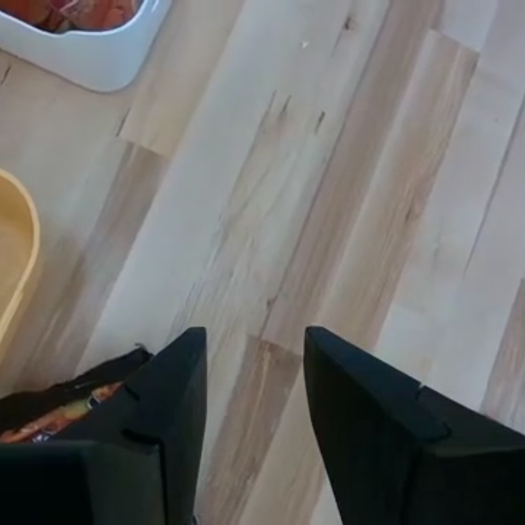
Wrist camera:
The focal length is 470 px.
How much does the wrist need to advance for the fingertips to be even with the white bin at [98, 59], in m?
0.188
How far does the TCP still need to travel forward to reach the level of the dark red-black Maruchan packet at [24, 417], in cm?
10.8
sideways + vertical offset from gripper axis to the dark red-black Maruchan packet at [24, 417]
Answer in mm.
109 left / 103 down
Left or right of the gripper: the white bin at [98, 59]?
left
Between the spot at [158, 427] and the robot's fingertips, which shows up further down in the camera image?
the spot at [158, 427]
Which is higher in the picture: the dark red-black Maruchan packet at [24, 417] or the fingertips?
the fingertips
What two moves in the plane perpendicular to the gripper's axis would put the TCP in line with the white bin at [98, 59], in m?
0.074 left / 0.075 up
